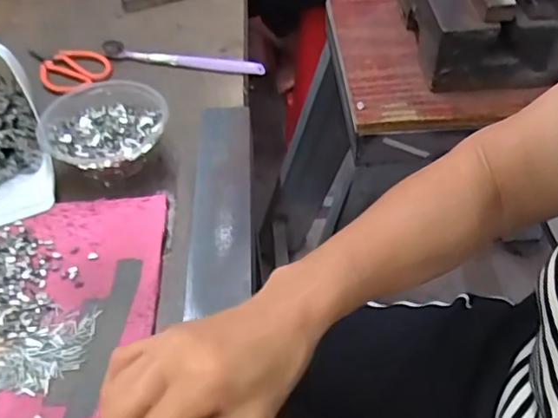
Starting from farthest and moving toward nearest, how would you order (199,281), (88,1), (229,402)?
(88,1)
(199,281)
(229,402)

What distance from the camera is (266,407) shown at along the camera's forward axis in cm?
29.1

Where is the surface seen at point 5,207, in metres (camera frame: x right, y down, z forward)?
(-0.227, -0.001, 0.466)

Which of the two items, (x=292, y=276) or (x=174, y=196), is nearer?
(x=292, y=276)

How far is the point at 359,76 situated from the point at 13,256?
1.378ft

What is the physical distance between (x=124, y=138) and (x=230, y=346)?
27.1cm

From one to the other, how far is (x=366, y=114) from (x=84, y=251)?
32.7cm

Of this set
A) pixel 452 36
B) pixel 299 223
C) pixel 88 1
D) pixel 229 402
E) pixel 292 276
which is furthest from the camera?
pixel 299 223

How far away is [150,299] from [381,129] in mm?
327

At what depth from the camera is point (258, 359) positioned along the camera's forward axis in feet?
0.942

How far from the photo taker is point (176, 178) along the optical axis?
1.644 ft

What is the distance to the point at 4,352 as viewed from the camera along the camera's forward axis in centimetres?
37.8

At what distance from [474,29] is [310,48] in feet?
2.918

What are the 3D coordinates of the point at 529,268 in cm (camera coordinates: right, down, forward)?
(35.1, 8.3, 75.0)

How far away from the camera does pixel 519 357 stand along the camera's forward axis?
43.8 cm

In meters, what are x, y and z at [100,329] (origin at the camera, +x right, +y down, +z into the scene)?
(-0.126, 0.085, 0.391)

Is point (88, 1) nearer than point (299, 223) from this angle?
Yes

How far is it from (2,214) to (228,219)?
7.30 inches

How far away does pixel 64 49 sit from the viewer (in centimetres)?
62.6

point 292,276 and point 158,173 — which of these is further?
point 158,173

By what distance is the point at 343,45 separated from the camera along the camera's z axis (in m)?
0.697

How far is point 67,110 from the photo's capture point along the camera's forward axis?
0.504 metres

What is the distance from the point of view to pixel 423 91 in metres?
0.624
